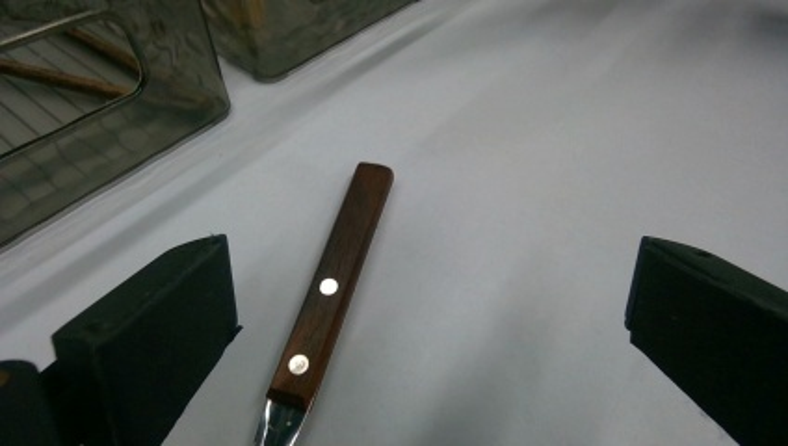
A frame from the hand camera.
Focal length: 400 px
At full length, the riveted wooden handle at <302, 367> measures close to 0.095 meters.
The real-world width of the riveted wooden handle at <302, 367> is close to 0.014 meters.
